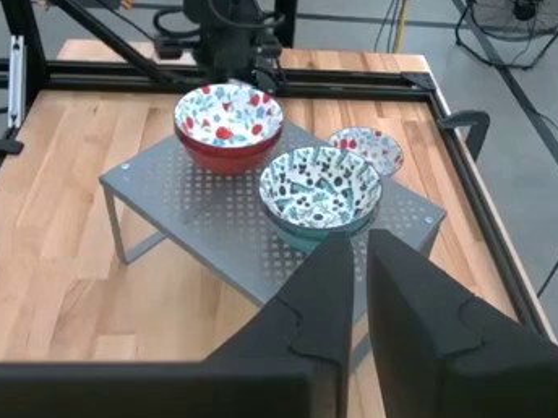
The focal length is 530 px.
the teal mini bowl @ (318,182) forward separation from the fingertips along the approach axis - 0.366 m.
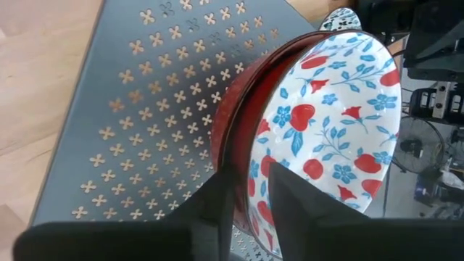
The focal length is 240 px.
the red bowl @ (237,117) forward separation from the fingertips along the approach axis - 0.005 m.
